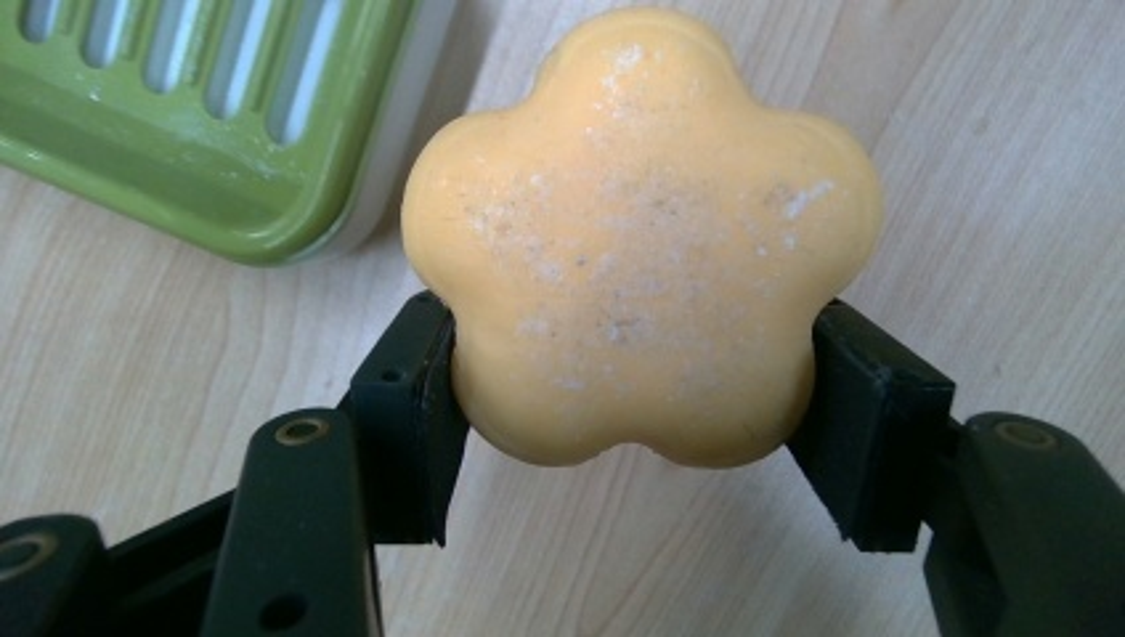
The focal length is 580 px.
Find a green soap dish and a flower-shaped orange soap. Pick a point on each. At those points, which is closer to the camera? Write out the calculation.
Green soap dish: at (216, 112), depth ≈ 14.2 cm
Flower-shaped orange soap: at (643, 216), depth ≈ 6.4 cm
Comparison: 6.4 < 14.2
Closer: flower-shaped orange soap
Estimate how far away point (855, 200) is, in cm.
6.4
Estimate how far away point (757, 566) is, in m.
0.157
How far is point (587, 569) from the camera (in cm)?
16.1
